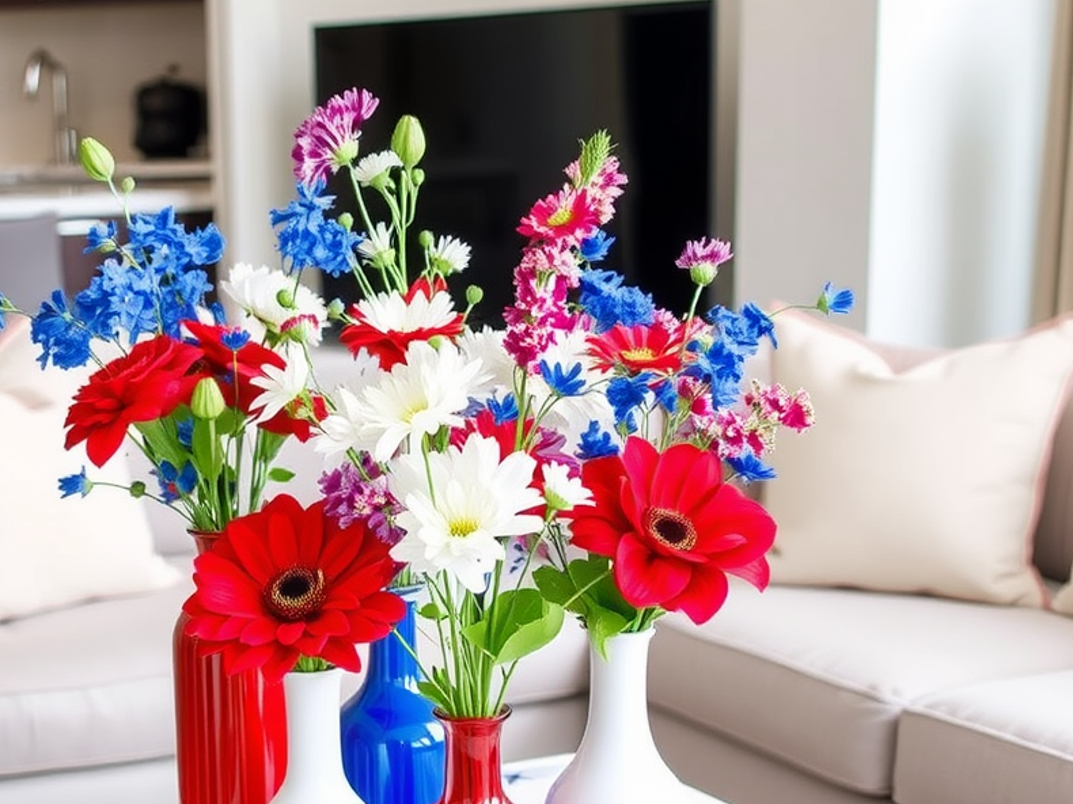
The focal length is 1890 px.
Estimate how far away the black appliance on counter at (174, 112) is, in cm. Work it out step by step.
Edge pixels: (171, 64), (171, 160)
Actual size: about 34.3 cm
Apparent size = 160 - 64 = 96 px
Depth = focal length * actual size / apparent size = 1890 * 34.3 / 96 = 675.3 cm
